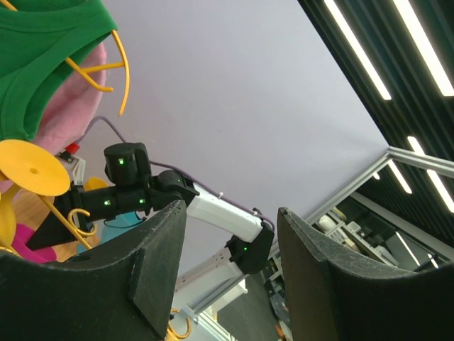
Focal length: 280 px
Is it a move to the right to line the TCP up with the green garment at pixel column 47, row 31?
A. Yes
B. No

B

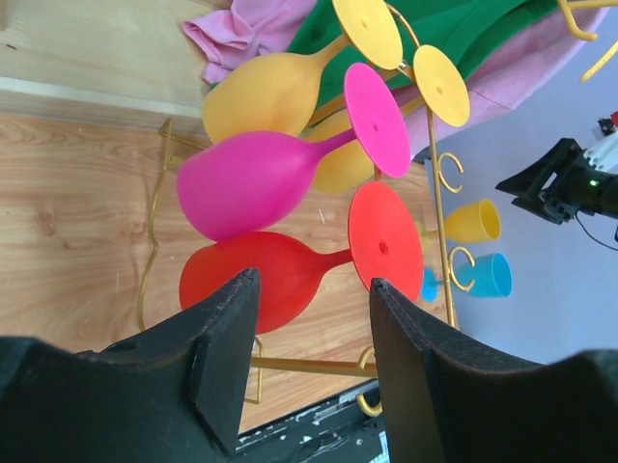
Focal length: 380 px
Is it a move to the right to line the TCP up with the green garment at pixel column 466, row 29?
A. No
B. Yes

B

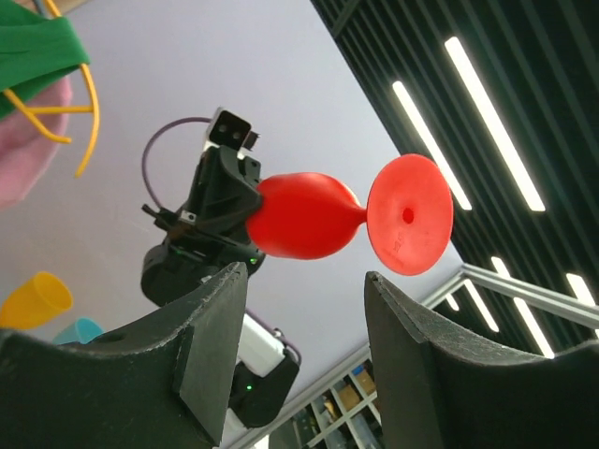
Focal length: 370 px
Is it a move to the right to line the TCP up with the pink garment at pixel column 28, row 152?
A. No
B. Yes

A

